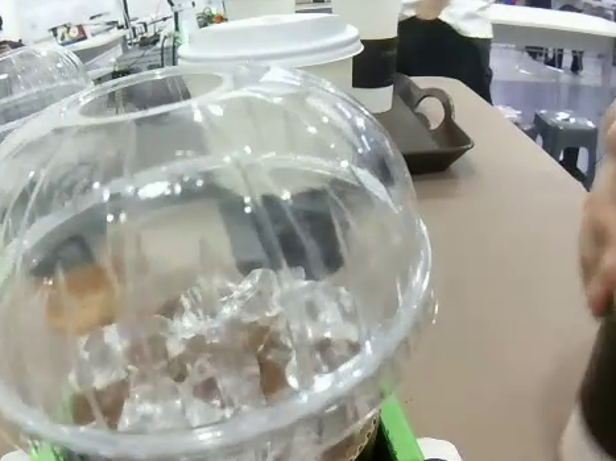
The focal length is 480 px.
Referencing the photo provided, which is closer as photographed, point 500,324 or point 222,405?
point 222,405

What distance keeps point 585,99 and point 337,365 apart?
435.3 cm

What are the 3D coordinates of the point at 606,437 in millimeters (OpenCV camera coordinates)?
(119, 80, 150)

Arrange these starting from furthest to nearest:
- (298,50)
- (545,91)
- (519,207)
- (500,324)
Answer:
1. (545,91)
2. (519,207)
3. (500,324)
4. (298,50)

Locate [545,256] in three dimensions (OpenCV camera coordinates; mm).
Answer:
(173, 17, 319)

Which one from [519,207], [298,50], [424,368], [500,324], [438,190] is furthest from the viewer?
[438,190]

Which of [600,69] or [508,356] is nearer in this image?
[508,356]

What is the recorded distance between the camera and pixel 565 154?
2.10 m

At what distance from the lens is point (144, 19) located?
227.6 cm

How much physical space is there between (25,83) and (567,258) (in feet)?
1.19

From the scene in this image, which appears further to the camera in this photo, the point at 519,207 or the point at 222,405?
the point at 519,207

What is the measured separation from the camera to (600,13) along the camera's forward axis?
4059mm

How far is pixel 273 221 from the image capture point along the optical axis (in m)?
0.08

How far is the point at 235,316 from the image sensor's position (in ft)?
0.24

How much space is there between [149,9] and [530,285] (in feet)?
8.08

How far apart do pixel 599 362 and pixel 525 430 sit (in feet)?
0.22

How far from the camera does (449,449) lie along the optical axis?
0.10 m

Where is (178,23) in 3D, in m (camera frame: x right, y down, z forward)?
(-0.594, -0.983, 2.051)

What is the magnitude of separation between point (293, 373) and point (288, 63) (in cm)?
14.7

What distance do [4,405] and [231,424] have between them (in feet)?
0.13

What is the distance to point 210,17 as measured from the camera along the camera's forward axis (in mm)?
2334

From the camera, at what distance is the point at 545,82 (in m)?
4.00

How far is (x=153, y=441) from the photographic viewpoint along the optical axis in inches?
2.51
